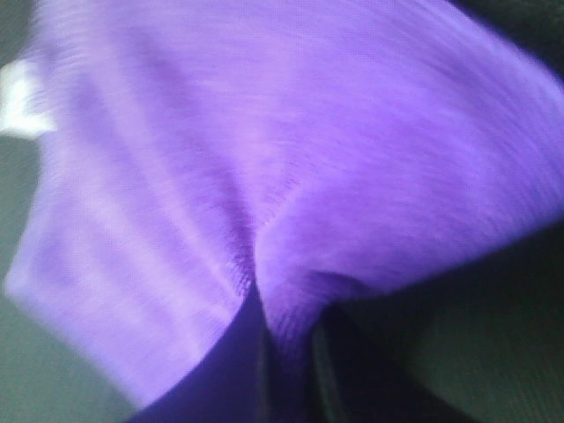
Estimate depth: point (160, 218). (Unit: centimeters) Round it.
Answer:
About 18 centimeters
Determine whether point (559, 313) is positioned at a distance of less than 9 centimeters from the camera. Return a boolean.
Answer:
False
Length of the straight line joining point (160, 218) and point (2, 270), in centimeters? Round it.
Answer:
About 12 centimeters
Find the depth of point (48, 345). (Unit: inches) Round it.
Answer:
About 9 inches
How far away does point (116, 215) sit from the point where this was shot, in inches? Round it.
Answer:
About 7 inches
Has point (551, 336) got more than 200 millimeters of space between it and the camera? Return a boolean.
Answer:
False
